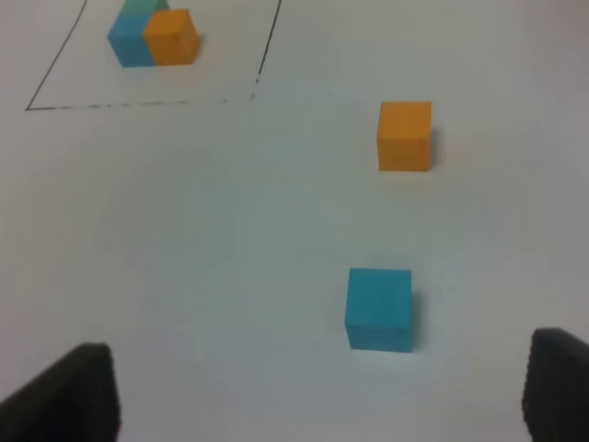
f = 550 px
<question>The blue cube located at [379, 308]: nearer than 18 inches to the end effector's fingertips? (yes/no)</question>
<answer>yes</answer>
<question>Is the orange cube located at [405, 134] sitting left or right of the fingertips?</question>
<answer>right</answer>
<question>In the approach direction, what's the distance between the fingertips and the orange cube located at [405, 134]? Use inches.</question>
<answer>12.9 inches</answer>
